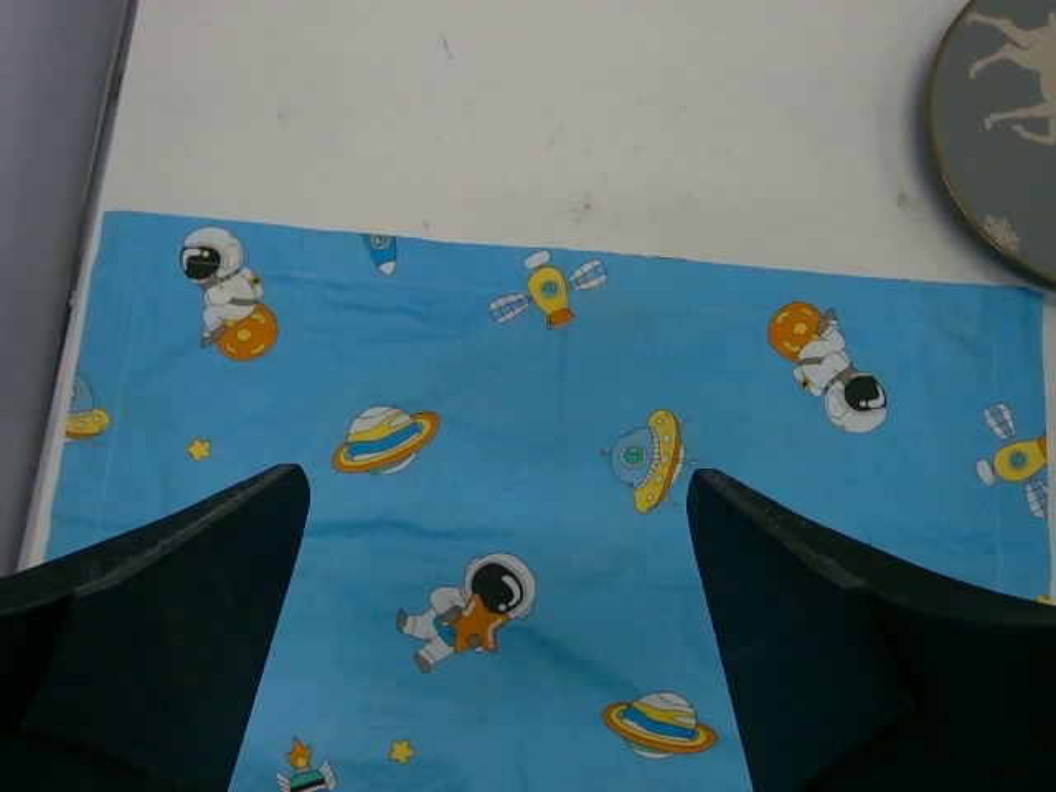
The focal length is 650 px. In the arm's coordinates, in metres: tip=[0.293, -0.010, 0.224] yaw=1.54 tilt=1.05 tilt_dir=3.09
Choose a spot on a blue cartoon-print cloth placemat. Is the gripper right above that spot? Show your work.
Blue cartoon-print cloth placemat: at (497, 413)
Spot straight below the gripper: (499, 501)
Offset right in the picture ≈ -0.002 m
Offset up in the picture ≈ 0.049 m
Picture right, in the arm's axes = (cos(yaw), sin(yaw)) = (cos(1.54), sin(1.54)) = (0.031, 1.000)
Picture up, in the arm's axes = (-sin(yaw), cos(yaw)) = (-1.000, 0.031)
Move = offset right × picture right + offset up × picture up = -0.002 × (0.031, 1.000) + 0.049 × (-1.000, 0.031) = (-0.049, 0.000) m
Goal = tip + move = (0.293, -0.010) + (-0.049, 0.000) = (0.244, -0.010) m
Length of the move = √((-0.049)² + 0.000²) = 0.049 m
Lined up (within 0.02 m)? 0.049 ≥ 0.02, so no
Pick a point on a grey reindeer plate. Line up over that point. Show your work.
Grey reindeer plate: at (992, 103)
Spot straight below the gripper: (499, 501)
Offset right in the picture ≈ 0.291 m
Offset up in the picture ≈ 0.236 m
Picture right, in the arm's axes = (cos(yaw), sin(yaw)) = (cos(1.54), sin(1.54)) = (0.031, 1.000)
Picture up, in the arm's axes = (-sin(yaw), cos(yaw)) = (-1.000, 0.031)
Move = offset right × picture right + offset up × picture up = 0.291 × (0.031, 1.000) + 0.236 × (-1.000, 0.031) = (-0.227, 0.298) m
Goal = tip + move = (0.293, -0.010) + (-0.227, 0.298) = (0.066, 0.288) m
Length of the move = √((-0.227)² + 0.298²) = 0.375 m
Lined up before moving (within 0.02 m)? 0.375 ≥ 0.02, so no
